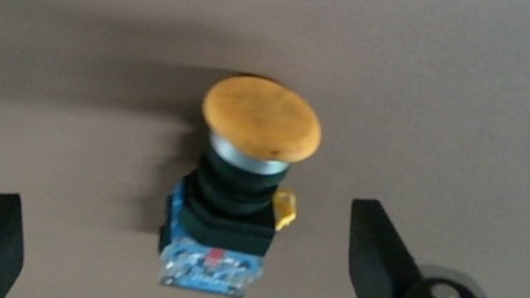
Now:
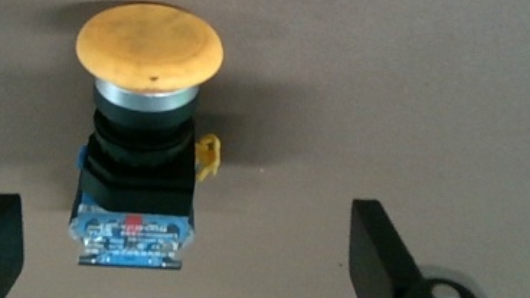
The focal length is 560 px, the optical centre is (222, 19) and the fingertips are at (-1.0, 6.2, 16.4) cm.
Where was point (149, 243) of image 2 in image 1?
[224, 274]
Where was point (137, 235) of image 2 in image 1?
[216, 266]
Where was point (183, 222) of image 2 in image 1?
[255, 261]
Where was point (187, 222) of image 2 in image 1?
[258, 261]
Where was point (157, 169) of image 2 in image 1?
[247, 216]
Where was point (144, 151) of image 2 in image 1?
[241, 202]
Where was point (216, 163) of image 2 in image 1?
[292, 216]
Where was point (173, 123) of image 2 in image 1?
[268, 183]
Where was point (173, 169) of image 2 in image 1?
[258, 217]
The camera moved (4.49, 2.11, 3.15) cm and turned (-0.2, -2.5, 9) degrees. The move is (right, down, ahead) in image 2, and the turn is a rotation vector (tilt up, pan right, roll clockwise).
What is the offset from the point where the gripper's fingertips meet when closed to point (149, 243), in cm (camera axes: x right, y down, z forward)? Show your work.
Same point in image 1: (224, 274)
Lens distortion: small
Without the rotation = (224, 274) rotated by (0.2, 2.5, -9) degrees = (288, 267)
Parallax in x = 288 − 149 = 139 px
Pixels from centre = 288 − 222 = 66 px
Depth = (focal length × move right − pixels from centre × move ahead) / parallax = (560 × 4.49 − 66 × 3.15) / 139 = (2514.4 − 207.9) / 139 = 2306.5 / 139 = 16.6 cm
Right of the camera = (x − centre x) × depth / focal length = (149 − 222) × 16.6 / 560 = -2.2 cm
Down from the camera = (y − centre y) × depth / focal length = (243 − 19) × 16.6 / 560 = 6.6 cm
From the fingertips = (right, down, depth) − fingertips = (-2.2, 6.6, 16.6) − (-1.0, 6.2, 16.4) = (-1.2, 0.4, 0.2) cm
Is that point where the fingertips would close? yes
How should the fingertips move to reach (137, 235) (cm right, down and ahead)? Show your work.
Same point in image 1: (216, 266)
Lens distortion: small
Without the rotation = (216, 266) rotated by (0.2, 2.5, -9) degrees = (279, 260)
Parallax in x = 279 − 137 = 142 px
Pixels from centre = 279 − 222 = 57 px
Depth = (focal length × move right − pixels from centre × move ahead) / parallax = (560 × 4.49 − 57 × 3.15) / 142 = (2514.4 − 179.55) / 142 = 2334.85 / 142 = 16.4 cm
Right of the camera = (x − centre x) × depth / focal length = (137 − 222) × 16.4 / 560 = -2.5 cm
Down from the camera = (y − centre y) × depth / focal length = (235 − 19) × 16.4 / 560 = 6.3 cm
From the fingertips = (right, down, depth) − fingertips = (-2.5, 6.3, 16.4) − (-1.0, 6.2, 16.4) = (-1.5, 0.1, 0.0) cm
Is that point where the fingertips would close? yes
